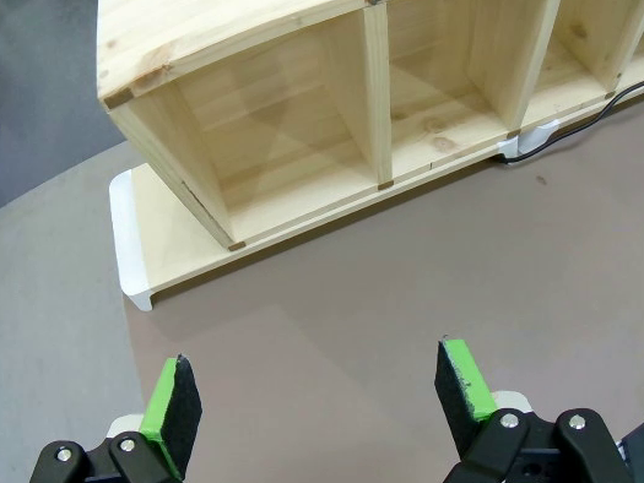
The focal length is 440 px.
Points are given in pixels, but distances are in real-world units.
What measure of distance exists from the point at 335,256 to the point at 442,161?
0.585 ft

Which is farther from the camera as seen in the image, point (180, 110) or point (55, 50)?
point (55, 50)

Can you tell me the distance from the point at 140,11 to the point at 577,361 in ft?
1.92

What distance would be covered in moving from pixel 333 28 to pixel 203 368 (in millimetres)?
420

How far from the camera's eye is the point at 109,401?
0.68 m

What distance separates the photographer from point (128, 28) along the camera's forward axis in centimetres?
30.4

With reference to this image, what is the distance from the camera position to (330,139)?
55.5cm

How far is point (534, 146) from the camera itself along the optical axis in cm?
56.4

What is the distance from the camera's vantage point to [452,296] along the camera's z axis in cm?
51.9

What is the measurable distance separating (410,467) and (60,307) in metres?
0.77

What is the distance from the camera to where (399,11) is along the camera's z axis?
52.1cm

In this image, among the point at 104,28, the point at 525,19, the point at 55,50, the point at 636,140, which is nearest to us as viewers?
the point at 104,28

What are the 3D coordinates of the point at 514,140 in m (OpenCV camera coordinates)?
(0.253, -0.132, 0.537)

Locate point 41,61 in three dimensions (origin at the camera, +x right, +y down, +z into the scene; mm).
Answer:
(-1127, -702, 1421)

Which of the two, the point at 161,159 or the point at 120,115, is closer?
the point at 120,115

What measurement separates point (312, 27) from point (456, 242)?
321 mm

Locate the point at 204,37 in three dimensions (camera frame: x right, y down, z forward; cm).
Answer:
(-8.3, -14.2, 28.2)

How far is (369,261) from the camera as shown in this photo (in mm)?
552

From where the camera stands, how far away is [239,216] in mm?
528

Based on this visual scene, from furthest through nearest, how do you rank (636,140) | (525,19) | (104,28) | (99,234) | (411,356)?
(99,234), (636,140), (411,356), (525,19), (104,28)

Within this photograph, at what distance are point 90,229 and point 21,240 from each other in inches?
8.91

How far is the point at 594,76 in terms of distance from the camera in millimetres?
532

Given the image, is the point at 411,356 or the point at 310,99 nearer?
the point at 411,356
